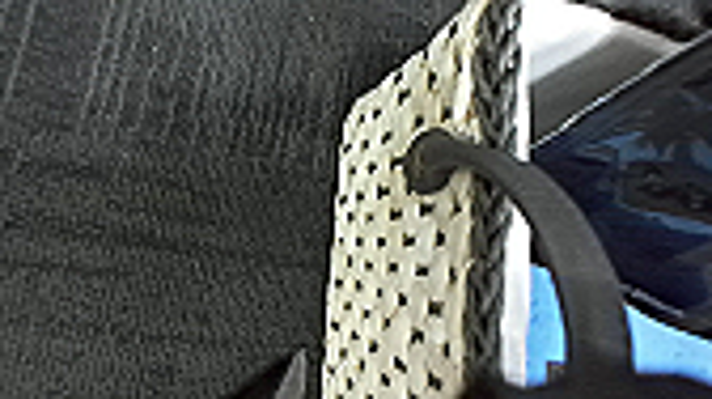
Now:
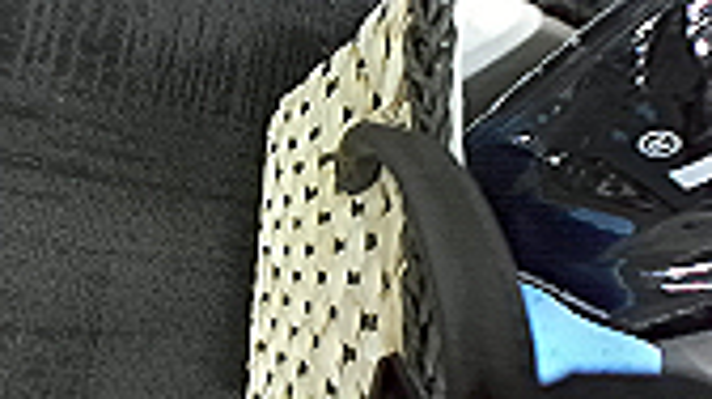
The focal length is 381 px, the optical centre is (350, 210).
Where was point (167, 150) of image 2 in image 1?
[244, 208]
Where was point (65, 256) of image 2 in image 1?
[126, 346]
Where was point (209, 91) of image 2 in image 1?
[290, 135]
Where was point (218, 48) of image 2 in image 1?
[299, 85]
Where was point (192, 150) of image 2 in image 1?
[272, 207]
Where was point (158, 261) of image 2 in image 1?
[233, 345]
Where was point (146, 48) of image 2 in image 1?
[220, 90]
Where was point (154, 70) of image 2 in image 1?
[230, 114]
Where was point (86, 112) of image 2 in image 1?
[154, 168]
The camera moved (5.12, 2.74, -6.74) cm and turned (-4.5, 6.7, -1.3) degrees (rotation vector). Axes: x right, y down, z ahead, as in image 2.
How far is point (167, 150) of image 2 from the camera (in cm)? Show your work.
In image 1: (244, 208)
Lens distortion: small
Without the rotation = (244, 208) rotated by (4.5, -6.7, 1.3) degrees = (194, 174)
Shift in x = 194 − 167 = 27 px
Pixels from centre = 194 − 350 = -156 px
Depth = (focal length × move right − pixels from centre × move ahead) ÷ shift = (381 × 5.12 − (-156) × (-6.74)) ÷ 27 = (1950.72 − 1051.44) ÷ 27 = 899.28 ÷ 27 = 33.3 cm
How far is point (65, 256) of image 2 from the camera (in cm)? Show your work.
In image 1: (126, 346)
Lens distortion: small
Without the rotation = (126, 346) rotated by (4.5, -6.7, 1.3) degrees = (65, 317)
Shift in y = 317 − 256 = 61 px
Pixels from centre = 317 − 210 = 107 px
Depth = (focal length × move down − pixels from centre × move ahead) ÷ shift = (381 × 2.74 − 107 × (-6.74)) ÷ 61 = (1043.94 − (-721.18)) ÷ 61 = 1765.12 ÷ 61 = 28.9 cm
